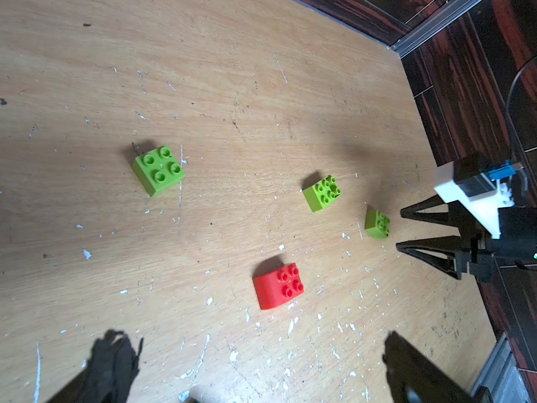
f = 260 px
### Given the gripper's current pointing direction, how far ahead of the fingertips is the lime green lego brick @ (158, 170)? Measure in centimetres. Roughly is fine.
Roughly 15 centimetres.

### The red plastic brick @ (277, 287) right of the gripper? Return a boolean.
True

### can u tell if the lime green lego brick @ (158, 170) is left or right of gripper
Easy: left.

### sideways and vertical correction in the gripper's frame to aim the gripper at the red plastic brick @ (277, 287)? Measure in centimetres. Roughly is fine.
It's 2 centimetres to the right and 10 centimetres down.

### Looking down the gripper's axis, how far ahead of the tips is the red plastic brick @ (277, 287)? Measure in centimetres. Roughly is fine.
Around 14 centimetres to go.

